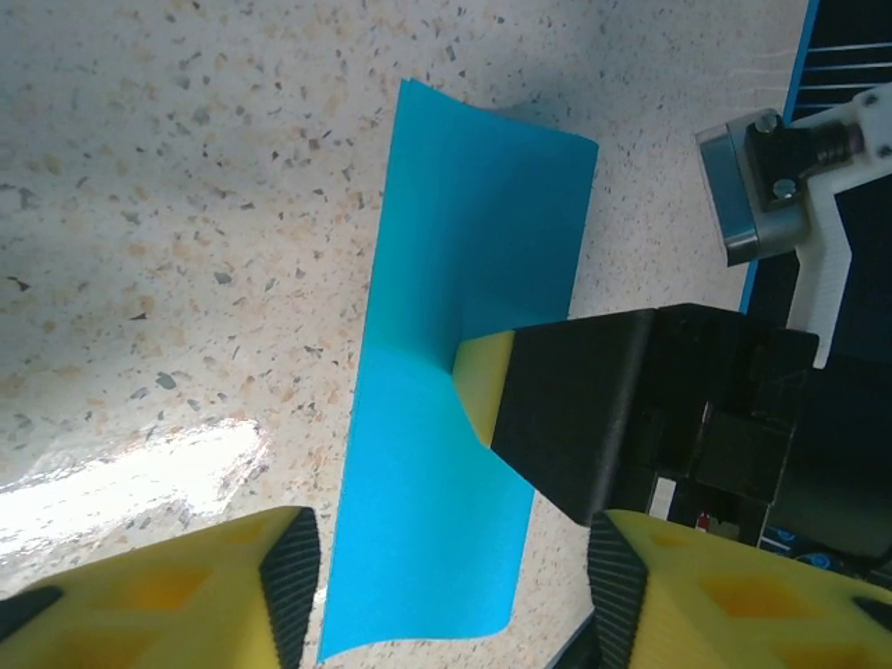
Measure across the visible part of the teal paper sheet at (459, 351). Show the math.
Real span ≈ 20.4 cm
Edge pixels: (412, 637), (499, 117)
Apparent span = √((499 − 412)² + (637 − 117)²) = 527 px
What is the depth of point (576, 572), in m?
0.364
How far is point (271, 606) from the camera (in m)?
0.071
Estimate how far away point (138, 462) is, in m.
0.121
